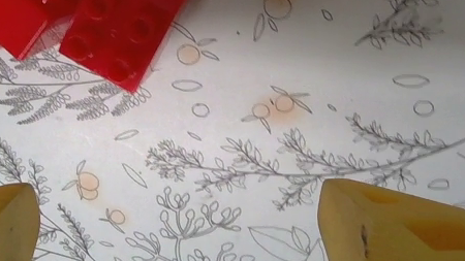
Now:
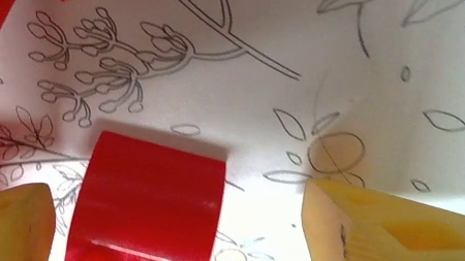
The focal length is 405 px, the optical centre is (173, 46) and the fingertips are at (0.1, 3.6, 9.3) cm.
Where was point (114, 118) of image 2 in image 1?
out of view
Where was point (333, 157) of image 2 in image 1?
out of view
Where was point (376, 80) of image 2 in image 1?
out of view
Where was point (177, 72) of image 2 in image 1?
out of view
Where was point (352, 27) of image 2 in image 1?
out of view
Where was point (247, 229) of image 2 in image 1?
[206, 31]
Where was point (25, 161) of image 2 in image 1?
out of view
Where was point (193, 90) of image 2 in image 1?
out of view
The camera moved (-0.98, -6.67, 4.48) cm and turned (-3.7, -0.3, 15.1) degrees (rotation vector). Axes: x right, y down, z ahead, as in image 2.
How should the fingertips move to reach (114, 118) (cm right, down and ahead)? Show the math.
In image 1: out of view, so can't triangulate
Depth ≈ 9.8 cm
Right of the camera = (x - centre x) × depth / focal length = (114 - 173) × 9.8 / 405 = -1.4 cm
Down from the camera = (y - centre y) × depth / focal length = (118 - 46) × 9.8 / 405 = 1.7 cm
Offset = (right, down, depth) - fingertips = (-1.4, 1.7, 9.8) - (0.1, 3.6, 9.3) = (-1.5, -1.9, 0.5) cm
Between the fingers? maybe
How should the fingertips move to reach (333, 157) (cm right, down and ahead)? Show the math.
In image 1: out of view, so can't triangulate
Depth ≈ 9.5 cm
Right of the camera = (x - centre x) × depth / focal length = (333 - 173) × 9.5 / 405 = 3.8 cm
Down from the camera = (y - centre y) × depth / focal length = (157 - 46) × 9.5 / 405 = 2.6 cm
Offset = (right, down, depth) - fingertips = (3.8, 2.6, 9.5) - (0.1, 3.6, 9.3) = (3.7, -1.0, 0.2) cm
Between the fingers? maybe
